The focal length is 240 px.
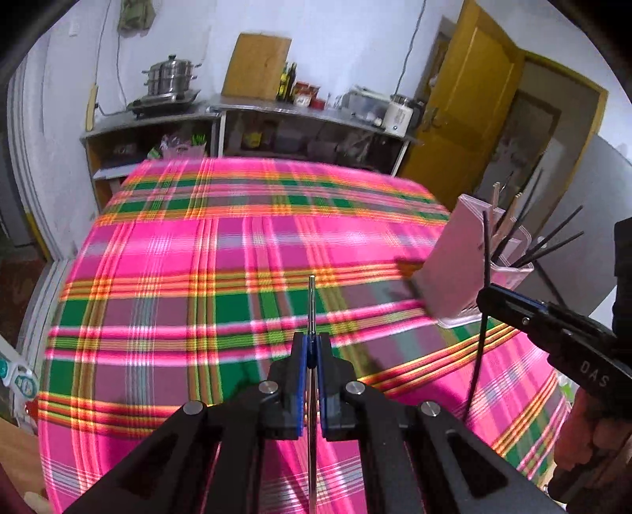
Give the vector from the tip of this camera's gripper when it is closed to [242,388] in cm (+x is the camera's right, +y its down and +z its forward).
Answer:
(-6.0, 6.0, 5.3)

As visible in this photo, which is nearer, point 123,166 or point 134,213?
point 134,213

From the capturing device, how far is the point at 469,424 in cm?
19.2

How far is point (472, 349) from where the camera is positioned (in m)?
0.27

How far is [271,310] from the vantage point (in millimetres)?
244

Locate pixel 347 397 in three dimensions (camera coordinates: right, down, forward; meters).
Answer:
(0.011, 0.041, 0.075)

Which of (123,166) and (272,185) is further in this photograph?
(123,166)

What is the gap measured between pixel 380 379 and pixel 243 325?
5.66 inches

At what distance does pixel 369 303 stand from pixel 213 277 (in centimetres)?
18.1

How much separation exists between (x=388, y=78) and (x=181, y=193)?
1681mm

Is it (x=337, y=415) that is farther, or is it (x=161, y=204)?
(x=161, y=204)

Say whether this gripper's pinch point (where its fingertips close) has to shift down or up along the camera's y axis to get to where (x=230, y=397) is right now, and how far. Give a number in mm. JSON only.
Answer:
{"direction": "down", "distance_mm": 65}

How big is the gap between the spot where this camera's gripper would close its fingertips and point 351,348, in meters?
0.12

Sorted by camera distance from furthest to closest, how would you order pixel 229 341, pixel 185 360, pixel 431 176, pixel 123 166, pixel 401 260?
1. pixel 431 176
2. pixel 123 166
3. pixel 401 260
4. pixel 229 341
5. pixel 185 360

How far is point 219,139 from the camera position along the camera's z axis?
0.95 meters

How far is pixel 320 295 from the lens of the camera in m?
0.27

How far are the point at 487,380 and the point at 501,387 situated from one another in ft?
0.11

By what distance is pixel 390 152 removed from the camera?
1.39 metres

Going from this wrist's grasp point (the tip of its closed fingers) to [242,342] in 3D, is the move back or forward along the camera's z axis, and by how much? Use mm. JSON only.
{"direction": "forward", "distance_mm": 83}

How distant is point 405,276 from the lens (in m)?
0.33

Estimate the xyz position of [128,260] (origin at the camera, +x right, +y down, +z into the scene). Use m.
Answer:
(-0.224, -0.019, 0.233)

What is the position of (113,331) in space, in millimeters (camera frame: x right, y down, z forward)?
(-197, 54, 175)

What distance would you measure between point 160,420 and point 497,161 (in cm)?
417.2

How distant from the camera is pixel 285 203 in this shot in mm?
382

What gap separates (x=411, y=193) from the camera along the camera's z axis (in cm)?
57.5

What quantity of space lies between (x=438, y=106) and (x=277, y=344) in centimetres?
163.6

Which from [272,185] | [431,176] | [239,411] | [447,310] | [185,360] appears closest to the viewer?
[239,411]
